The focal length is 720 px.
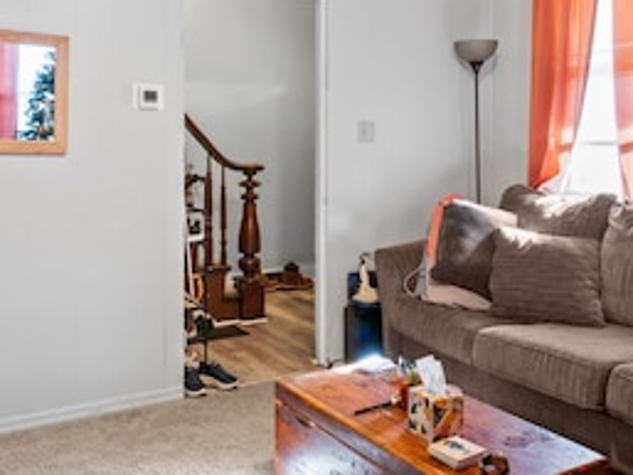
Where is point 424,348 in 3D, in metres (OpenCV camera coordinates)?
(0.50, 0.50, 3.44)

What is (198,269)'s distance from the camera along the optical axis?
4781 mm

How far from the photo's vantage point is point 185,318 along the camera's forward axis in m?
3.96

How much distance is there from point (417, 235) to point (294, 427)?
6.82 feet

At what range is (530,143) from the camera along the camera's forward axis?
4.11 meters

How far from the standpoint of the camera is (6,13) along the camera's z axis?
2.92 m

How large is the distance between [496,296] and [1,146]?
222 centimetres

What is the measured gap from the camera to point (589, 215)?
3416mm

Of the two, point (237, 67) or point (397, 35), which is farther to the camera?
point (237, 67)

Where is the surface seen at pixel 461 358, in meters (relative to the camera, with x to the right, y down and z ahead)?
(0.61, 0.49, 3.14)

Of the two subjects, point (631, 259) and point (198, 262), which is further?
point (198, 262)

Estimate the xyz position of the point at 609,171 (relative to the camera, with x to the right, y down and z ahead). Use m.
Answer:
(1.54, -0.36, 3.83)

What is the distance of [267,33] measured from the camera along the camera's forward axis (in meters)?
6.28

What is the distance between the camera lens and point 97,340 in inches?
130

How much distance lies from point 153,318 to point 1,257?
76cm

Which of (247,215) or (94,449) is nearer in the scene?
(94,449)

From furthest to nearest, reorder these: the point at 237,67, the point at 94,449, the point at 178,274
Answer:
the point at 237,67 → the point at 178,274 → the point at 94,449

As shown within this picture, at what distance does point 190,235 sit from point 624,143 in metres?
2.56

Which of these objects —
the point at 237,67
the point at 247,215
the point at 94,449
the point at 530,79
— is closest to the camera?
the point at 94,449

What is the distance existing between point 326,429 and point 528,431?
59 cm

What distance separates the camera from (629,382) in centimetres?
243

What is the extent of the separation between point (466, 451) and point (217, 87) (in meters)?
4.70

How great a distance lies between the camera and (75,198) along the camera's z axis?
3.19 m
